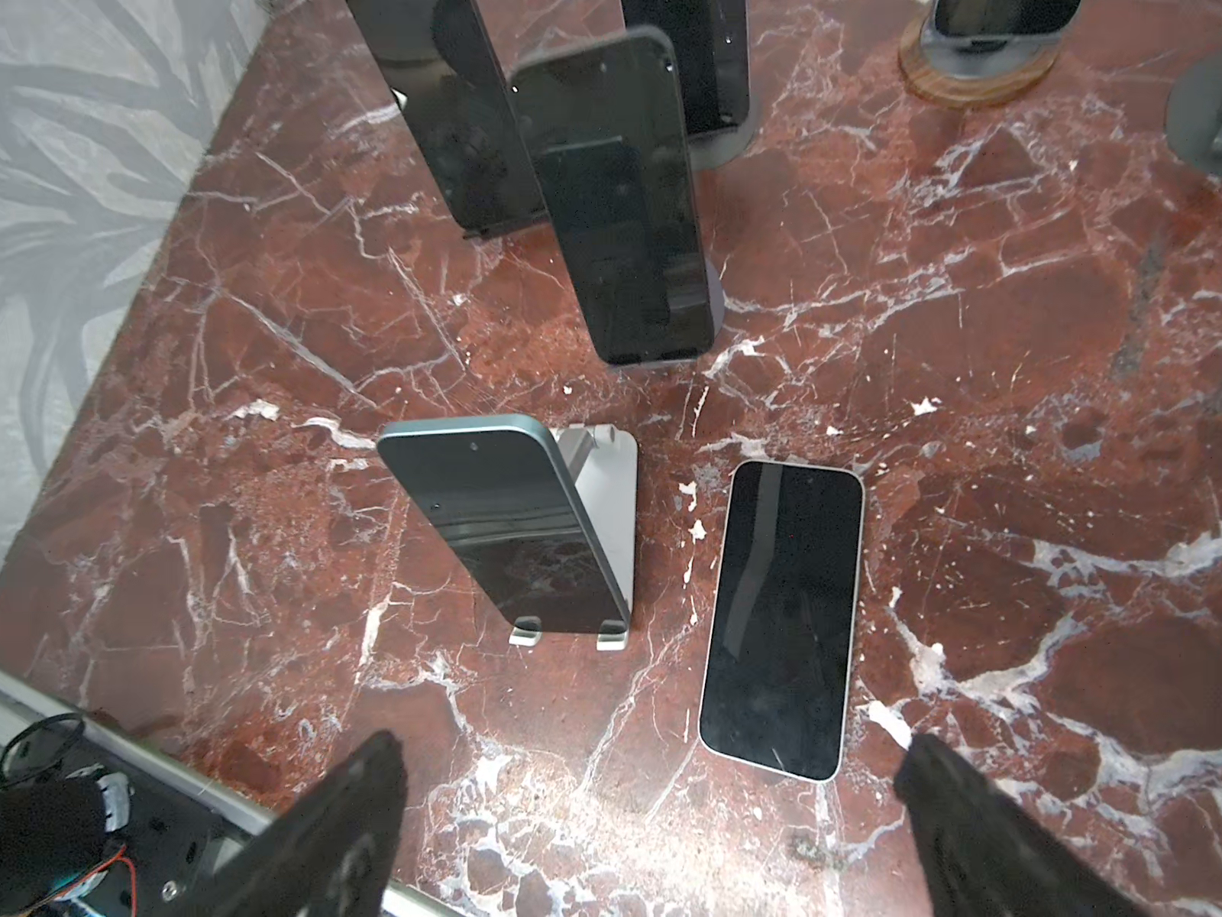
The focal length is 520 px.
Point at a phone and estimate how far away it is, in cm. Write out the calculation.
Position in the image: (774, 695)
Opposite edges: (714, 611), (852, 628)
Apparent size = √((852 - 714)² + (628 - 611)²) = 139 px
True size ≈ 7.1 cm
Depth = focal length · true size / apparent size = 520 · 7.1 / 139 = 26.6 cm
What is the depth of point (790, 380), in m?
0.31
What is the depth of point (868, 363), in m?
0.30
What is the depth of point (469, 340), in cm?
38.5
